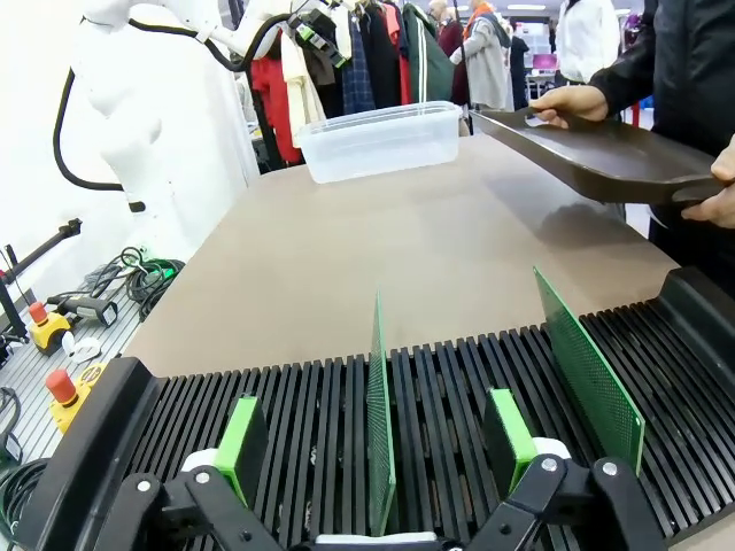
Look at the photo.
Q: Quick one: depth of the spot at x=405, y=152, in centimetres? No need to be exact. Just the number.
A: 75
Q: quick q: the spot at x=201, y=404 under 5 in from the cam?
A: no
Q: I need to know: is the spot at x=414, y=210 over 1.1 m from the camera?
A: no
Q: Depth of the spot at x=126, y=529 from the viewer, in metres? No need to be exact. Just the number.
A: 0.07
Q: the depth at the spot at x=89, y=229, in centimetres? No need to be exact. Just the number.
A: 121
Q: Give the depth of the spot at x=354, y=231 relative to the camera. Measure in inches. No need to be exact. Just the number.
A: 21
